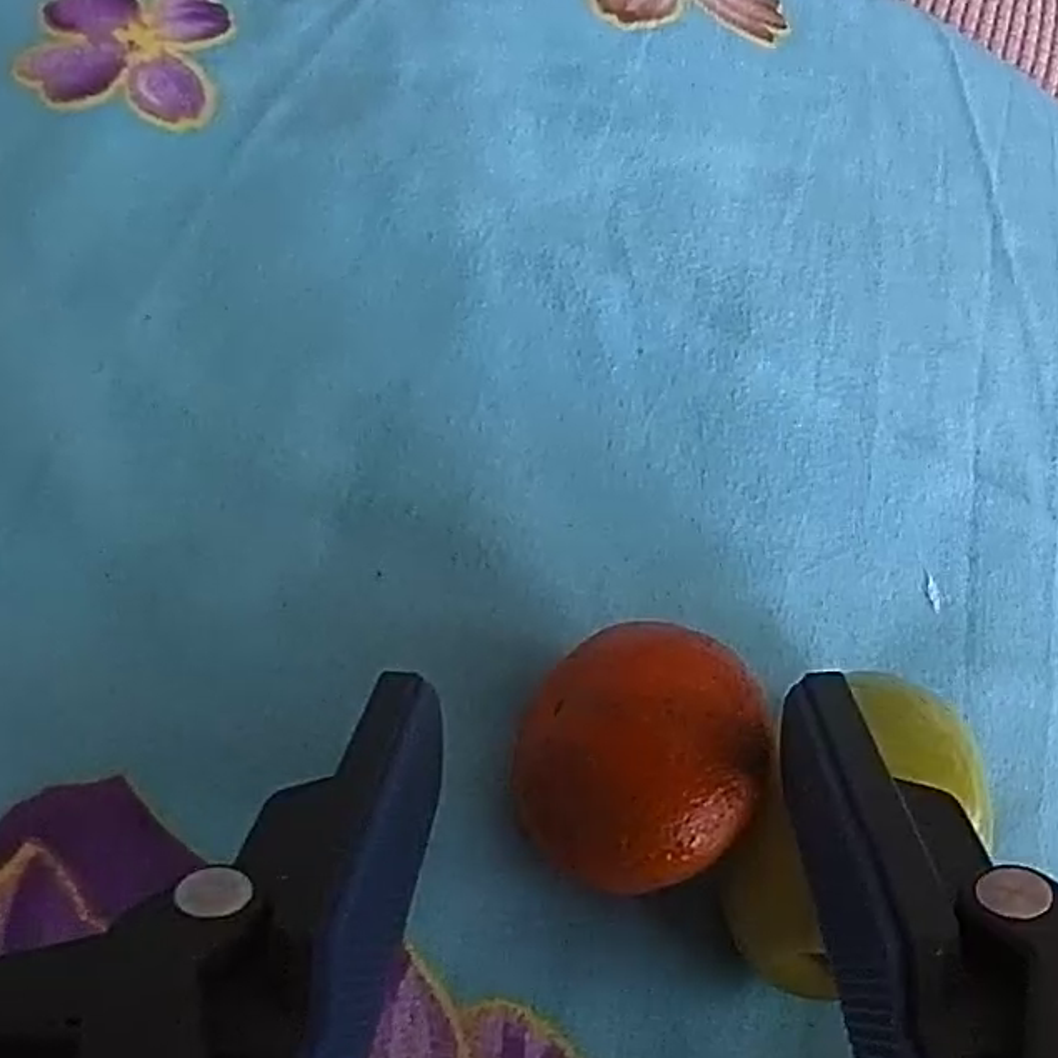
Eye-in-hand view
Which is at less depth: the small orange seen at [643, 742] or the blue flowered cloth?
the small orange
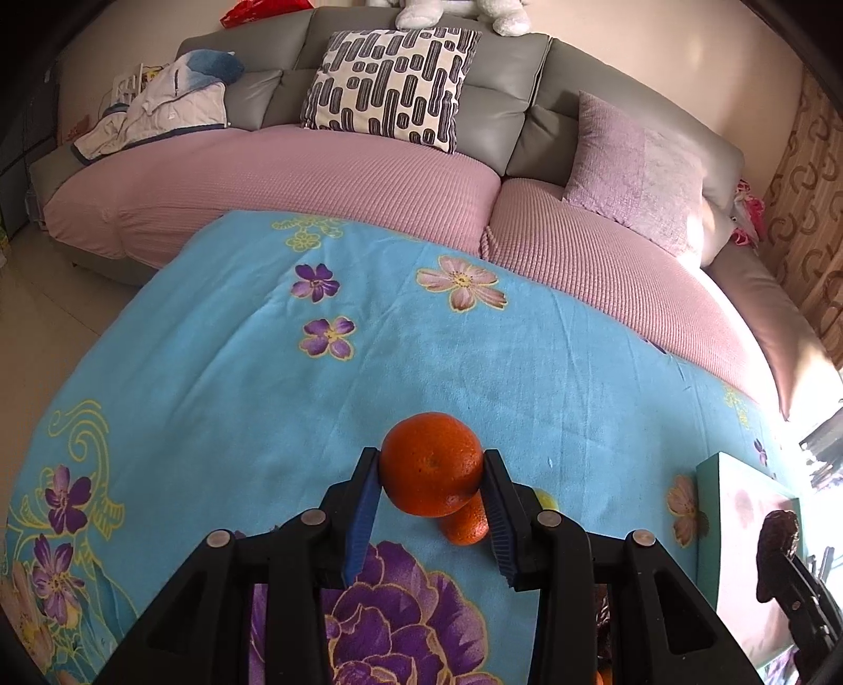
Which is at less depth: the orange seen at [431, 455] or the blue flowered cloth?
the orange
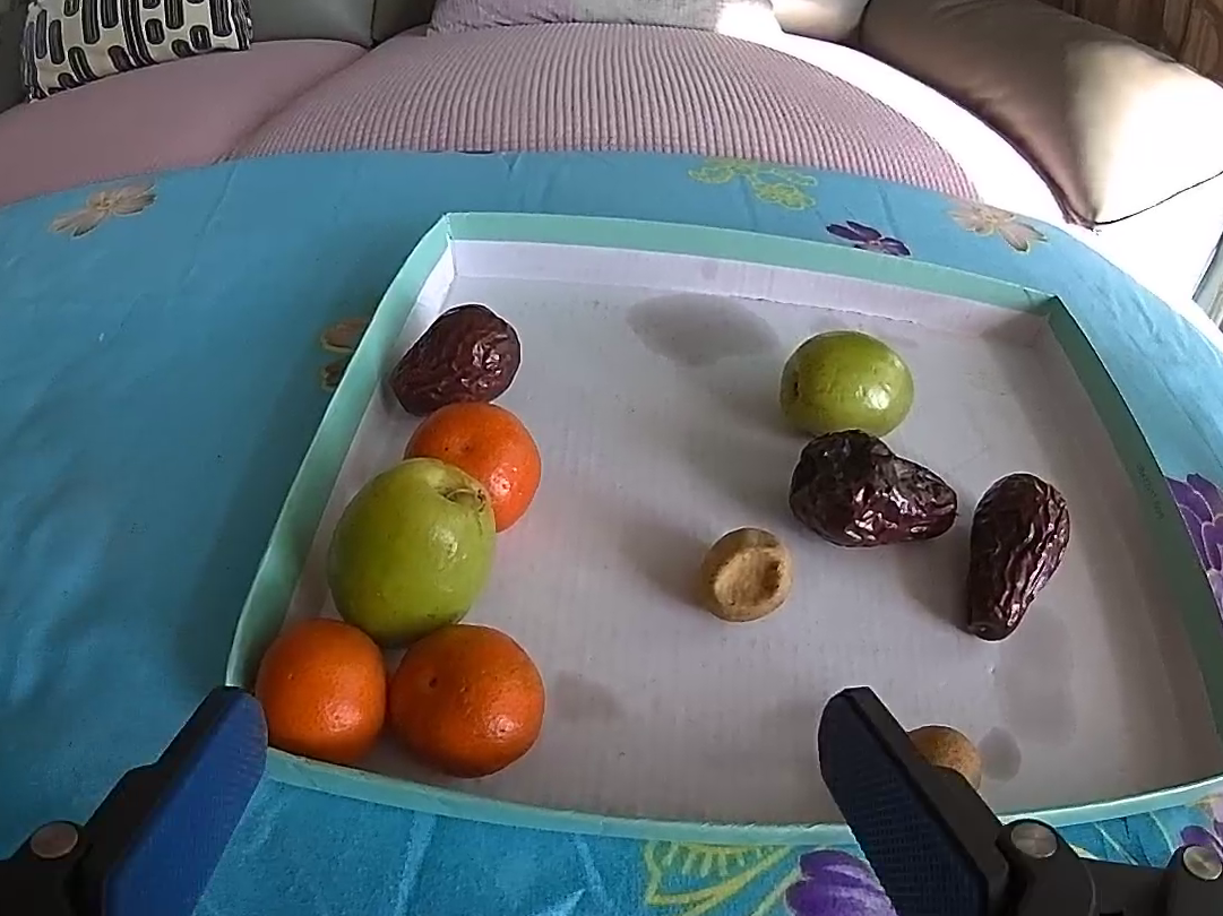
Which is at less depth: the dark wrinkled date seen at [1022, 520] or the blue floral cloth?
the dark wrinkled date
